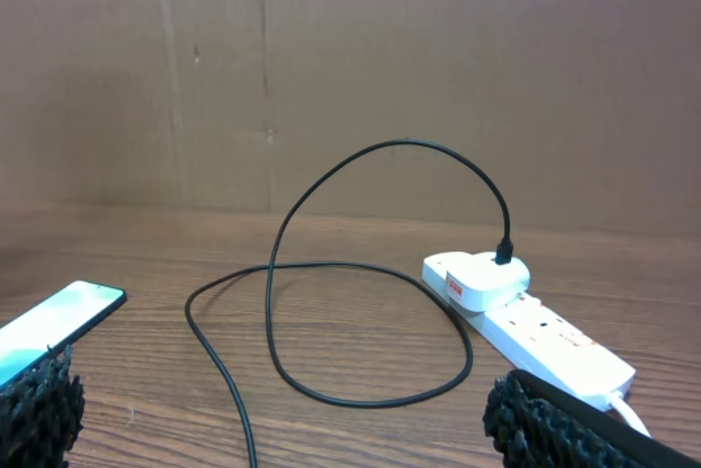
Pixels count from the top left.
In this image, the rigid charger plug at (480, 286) sits on the gripper's right.
The Euclidean distance from the gripper fingertips to the phone is 38.6cm.
